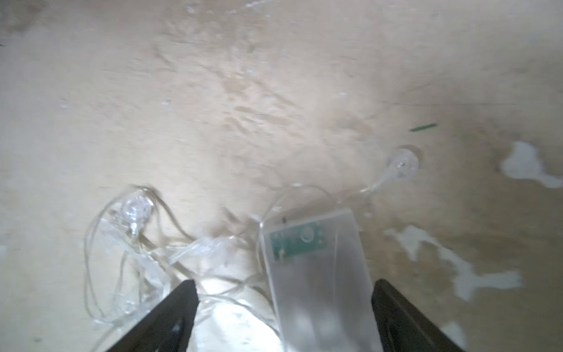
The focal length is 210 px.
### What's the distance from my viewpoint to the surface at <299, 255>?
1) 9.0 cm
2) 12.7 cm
2

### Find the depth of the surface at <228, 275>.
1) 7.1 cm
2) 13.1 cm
2

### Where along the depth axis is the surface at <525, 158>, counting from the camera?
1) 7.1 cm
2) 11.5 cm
2

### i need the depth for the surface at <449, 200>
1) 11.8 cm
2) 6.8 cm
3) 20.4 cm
1

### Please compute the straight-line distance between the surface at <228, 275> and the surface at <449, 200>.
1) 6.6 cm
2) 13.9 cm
2

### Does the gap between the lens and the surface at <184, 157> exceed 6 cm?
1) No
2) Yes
2

